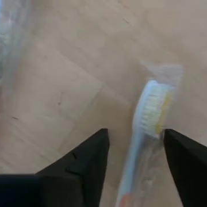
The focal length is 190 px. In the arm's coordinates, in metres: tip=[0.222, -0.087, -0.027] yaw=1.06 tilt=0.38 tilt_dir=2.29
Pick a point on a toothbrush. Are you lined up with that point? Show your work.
Toothbrush: pixel (146, 129)
Going straight down, the gripper lands at: (135, 136)
Error right in the picture ~ 0.002 m
Error up in the picture ~ 0.006 m
Picture right, in the arm's axes = (cos(yaw), sin(yaw)) = (cos(1.06), sin(1.06)) = (0.489, 0.872)
Picture up, in the arm's axes = (-sin(yaw), cos(yaw)) = (-0.872, 0.489)
Move = error right * picture right + error up * picture up = 0.002 * (0.489, 0.872) + 0.006 * (-0.872, 0.489) = (-0.004, 0.005) m
Goal = tip + move = (0.222, -0.087) + (-0.004, 0.005) = (0.218, -0.082) m
Distance to move = sqrt((-0.004)**2 + 0.005**2) = 0.006 m
Lined up (within 0.02 m)? 0.006 < 0.02, so yes
